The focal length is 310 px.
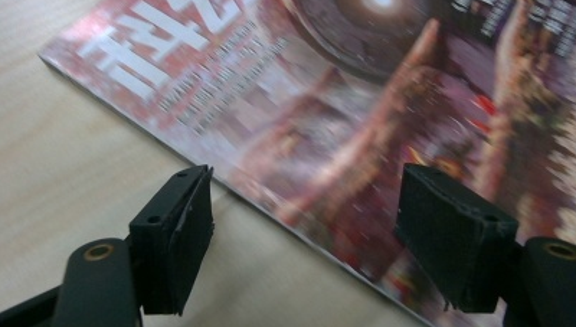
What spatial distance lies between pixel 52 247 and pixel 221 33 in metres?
0.109

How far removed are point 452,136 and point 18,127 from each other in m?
0.174

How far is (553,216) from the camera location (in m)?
0.116

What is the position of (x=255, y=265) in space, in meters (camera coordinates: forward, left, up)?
(0.107, 0.011, -0.035)

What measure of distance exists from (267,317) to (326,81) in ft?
0.311

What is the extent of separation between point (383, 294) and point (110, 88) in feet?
0.442

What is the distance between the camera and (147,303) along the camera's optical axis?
0.067 metres

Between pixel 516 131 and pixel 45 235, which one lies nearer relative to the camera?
pixel 45 235

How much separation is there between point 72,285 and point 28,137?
0.319 feet

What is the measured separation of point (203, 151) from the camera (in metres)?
0.122

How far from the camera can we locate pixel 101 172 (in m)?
0.116

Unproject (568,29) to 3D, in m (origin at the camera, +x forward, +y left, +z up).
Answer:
(0.157, -0.138, 0.066)

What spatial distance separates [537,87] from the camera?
0.460 feet

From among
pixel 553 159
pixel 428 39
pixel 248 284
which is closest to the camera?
pixel 248 284

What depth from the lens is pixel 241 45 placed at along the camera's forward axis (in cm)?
14.2

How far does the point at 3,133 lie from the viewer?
119 millimetres

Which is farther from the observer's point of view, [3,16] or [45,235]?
[3,16]

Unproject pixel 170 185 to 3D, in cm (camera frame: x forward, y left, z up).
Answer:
(8.0, 3.0, -0.6)

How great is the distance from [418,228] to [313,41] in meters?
0.097

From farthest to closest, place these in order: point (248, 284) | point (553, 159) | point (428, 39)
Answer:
point (428, 39)
point (553, 159)
point (248, 284)

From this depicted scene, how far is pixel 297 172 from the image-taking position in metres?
0.120

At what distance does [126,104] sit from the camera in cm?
12.9

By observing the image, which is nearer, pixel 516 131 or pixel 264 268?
pixel 264 268
